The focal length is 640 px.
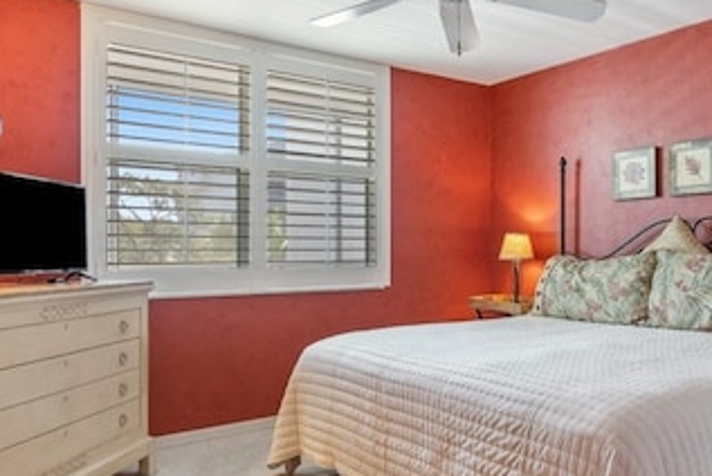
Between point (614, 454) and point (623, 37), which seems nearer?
point (614, 454)

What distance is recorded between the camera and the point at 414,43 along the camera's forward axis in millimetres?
4173

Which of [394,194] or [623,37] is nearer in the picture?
[623,37]

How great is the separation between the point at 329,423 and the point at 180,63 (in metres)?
2.37

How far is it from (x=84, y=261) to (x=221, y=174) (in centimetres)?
102

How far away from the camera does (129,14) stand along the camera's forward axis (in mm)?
3829

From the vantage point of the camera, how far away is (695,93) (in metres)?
3.69

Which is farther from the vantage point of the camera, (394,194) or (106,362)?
(394,194)

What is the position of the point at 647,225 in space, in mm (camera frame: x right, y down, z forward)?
(1907, -81, 3959)

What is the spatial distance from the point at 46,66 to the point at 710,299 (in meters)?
3.68

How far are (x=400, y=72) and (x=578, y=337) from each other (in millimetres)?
2593

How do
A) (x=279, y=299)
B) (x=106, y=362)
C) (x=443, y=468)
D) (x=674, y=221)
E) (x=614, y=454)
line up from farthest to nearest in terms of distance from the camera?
(x=279, y=299)
(x=674, y=221)
(x=106, y=362)
(x=443, y=468)
(x=614, y=454)

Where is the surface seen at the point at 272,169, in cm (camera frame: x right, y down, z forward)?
(-52, -45, 428)

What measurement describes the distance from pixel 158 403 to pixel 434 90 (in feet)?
9.75

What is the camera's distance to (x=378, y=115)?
4702mm

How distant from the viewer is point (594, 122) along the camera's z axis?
434 cm

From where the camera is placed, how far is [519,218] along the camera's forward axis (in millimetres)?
4973

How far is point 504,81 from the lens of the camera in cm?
512

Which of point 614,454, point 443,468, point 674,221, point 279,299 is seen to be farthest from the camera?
point 279,299

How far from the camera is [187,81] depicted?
4.01m

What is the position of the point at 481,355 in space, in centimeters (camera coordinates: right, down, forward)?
(53, 49, 260)

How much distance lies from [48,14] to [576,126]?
335 centimetres

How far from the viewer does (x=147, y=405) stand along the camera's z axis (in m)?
3.47
